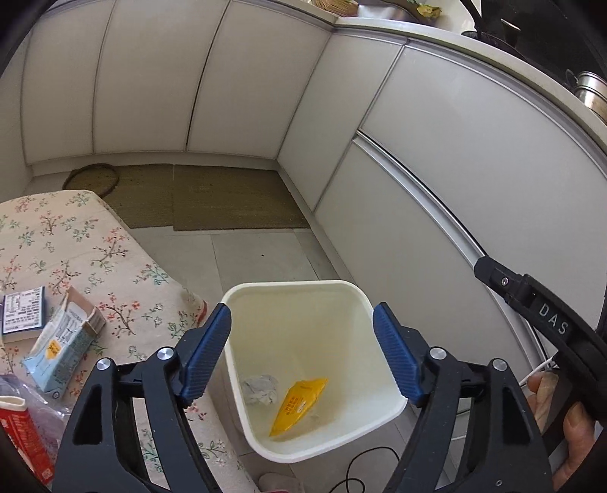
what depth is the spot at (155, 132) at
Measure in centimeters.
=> 66.1
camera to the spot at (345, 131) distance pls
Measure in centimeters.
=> 61.8
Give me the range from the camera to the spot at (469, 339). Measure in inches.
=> 13.7
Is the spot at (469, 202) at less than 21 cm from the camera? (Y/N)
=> N
